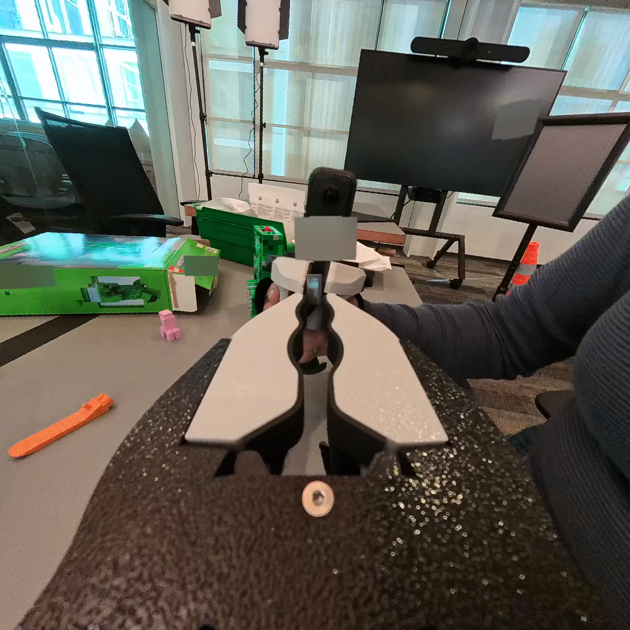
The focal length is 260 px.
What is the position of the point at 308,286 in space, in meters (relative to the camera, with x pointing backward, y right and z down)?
(-0.135, -0.003, -0.014)

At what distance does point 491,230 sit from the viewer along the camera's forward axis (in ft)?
12.53

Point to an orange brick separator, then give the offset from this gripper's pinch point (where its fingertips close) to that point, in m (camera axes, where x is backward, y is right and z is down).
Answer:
(61,426), offset (-0.095, -0.229, 0.110)

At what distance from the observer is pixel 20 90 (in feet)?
12.29

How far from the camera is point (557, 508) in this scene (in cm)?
20.8

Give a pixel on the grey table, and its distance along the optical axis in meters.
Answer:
(102,361), 0.326 meters

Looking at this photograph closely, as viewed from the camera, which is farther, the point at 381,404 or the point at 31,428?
the point at 31,428

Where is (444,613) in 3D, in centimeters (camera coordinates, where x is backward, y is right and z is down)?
(-3.8, 1.8, 4.3)

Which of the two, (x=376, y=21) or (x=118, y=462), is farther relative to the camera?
(x=376, y=21)

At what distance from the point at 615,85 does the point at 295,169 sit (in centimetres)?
398.8

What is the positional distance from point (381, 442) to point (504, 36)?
4546 mm

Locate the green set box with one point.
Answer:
(102, 272)

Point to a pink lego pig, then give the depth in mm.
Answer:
(168, 325), 375 mm

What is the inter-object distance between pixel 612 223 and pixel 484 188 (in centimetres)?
292.7

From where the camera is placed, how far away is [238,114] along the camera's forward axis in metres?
3.69

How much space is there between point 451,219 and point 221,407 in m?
4.48

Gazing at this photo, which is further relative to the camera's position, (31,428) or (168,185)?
(168,185)

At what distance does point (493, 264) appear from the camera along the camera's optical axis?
391.8cm

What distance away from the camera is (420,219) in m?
3.78

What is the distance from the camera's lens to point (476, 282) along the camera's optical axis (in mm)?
3054

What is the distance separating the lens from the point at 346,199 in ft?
0.81
